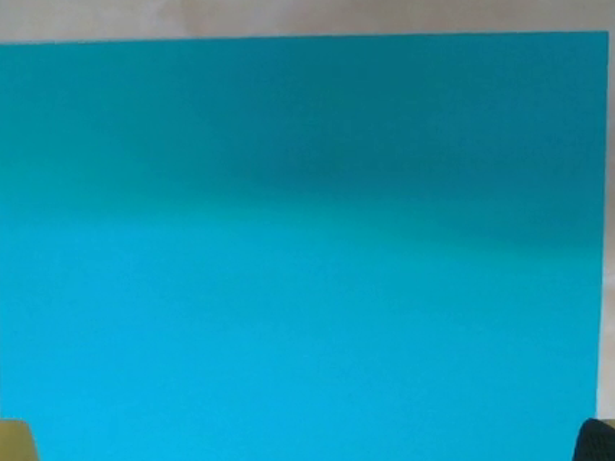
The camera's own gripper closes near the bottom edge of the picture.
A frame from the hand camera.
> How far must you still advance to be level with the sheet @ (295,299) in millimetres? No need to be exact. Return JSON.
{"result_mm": 80}
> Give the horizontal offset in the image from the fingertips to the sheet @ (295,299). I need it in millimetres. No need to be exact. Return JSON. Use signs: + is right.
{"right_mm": -5}
